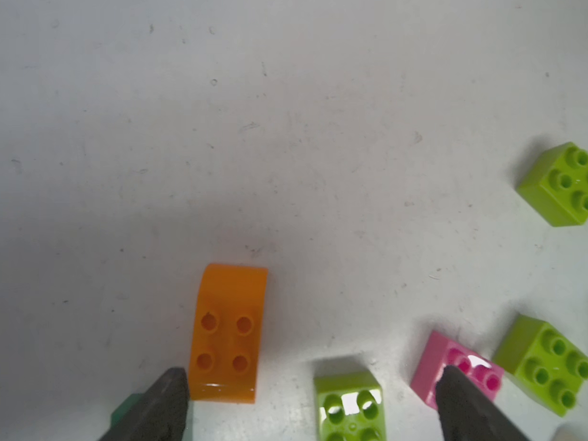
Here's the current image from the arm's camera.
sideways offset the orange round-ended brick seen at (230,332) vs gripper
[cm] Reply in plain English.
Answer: The side offset from the fingertips to the orange round-ended brick seen at (230,332) works out to 3.1 cm to the left.
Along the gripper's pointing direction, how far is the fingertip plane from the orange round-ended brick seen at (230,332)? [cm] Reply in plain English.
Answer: The gripper's remaining advance to be level with the orange round-ended brick seen at (230,332) is 4.5 cm.
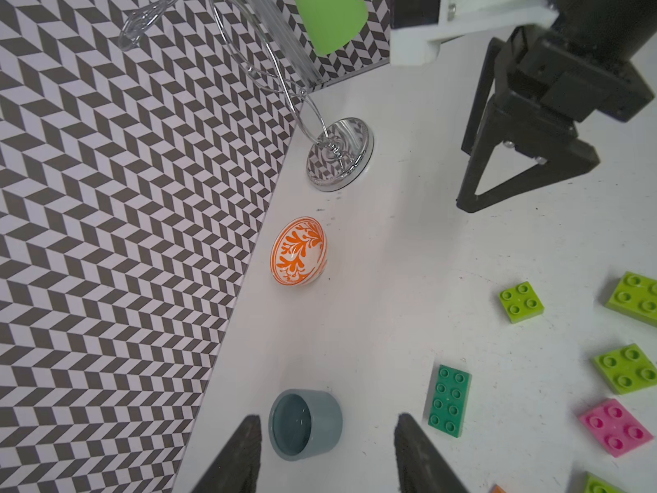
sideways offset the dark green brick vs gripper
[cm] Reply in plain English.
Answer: The side offset from the fingertips to the dark green brick works out to 14.8 cm to the right.
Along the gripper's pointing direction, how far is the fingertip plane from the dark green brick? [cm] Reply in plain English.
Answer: The gripper's remaining advance to be level with the dark green brick is 14.7 cm.
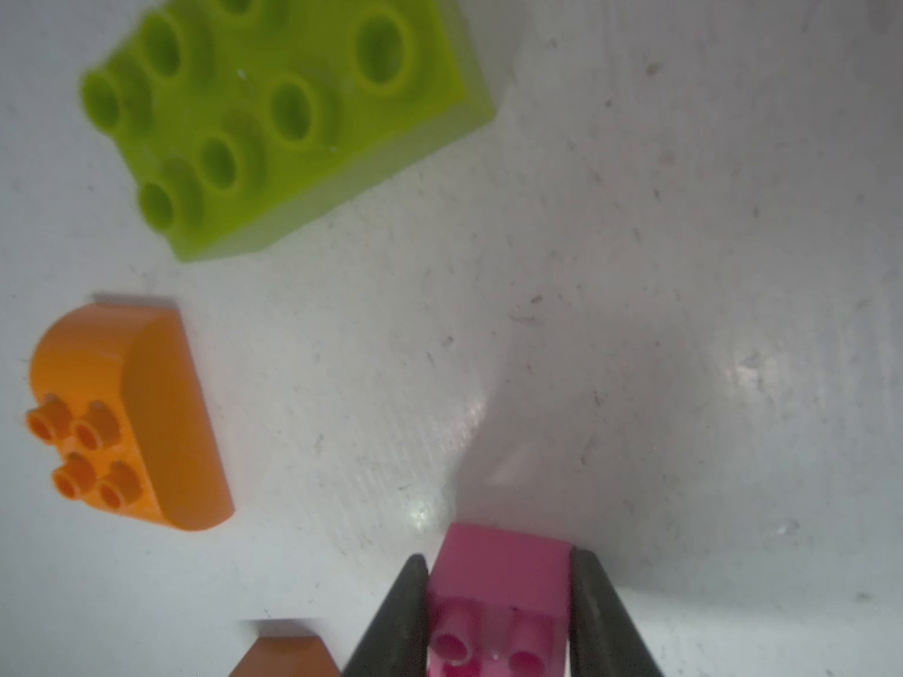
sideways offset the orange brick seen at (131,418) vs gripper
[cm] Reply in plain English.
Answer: The side offset from the fingertips to the orange brick seen at (131,418) works out to 8.8 cm to the left.
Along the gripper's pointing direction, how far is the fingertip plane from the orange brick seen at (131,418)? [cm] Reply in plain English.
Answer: The gripper's remaining advance to be level with the orange brick seen at (131,418) is 1.4 cm.
